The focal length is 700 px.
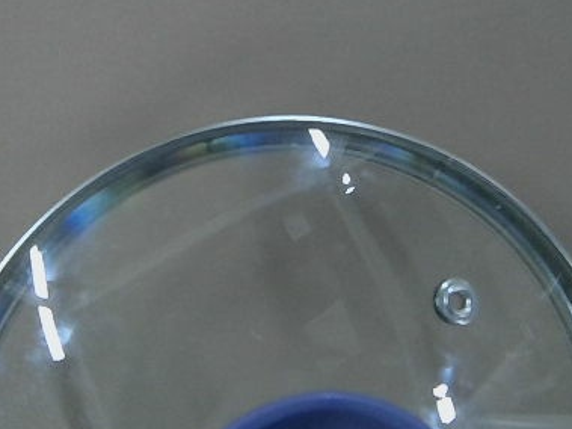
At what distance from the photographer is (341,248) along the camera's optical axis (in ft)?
0.74

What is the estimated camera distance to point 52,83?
21.4 cm

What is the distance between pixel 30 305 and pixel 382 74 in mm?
131

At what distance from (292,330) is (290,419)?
0.276 feet

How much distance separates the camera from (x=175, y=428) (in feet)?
0.73

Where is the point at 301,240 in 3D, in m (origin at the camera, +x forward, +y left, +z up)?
(0.225, -0.005, -0.008)

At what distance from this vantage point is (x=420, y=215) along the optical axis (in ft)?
0.74

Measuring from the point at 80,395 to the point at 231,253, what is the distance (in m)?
0.06

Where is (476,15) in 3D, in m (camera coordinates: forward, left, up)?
(0.229, -0.062, 0.065)

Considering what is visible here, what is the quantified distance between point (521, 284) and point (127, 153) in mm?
131

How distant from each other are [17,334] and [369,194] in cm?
11.6

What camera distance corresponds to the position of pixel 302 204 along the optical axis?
0.22 metres

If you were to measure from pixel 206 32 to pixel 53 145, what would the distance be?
0.06 metres

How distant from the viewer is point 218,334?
0.736ft

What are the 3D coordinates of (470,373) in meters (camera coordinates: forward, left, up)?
(0.227, -0.058, -0.050)

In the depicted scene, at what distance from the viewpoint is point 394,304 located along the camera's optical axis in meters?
0.23

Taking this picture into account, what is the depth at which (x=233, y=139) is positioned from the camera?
21.4 cm

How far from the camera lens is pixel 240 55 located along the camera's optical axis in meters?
0.22
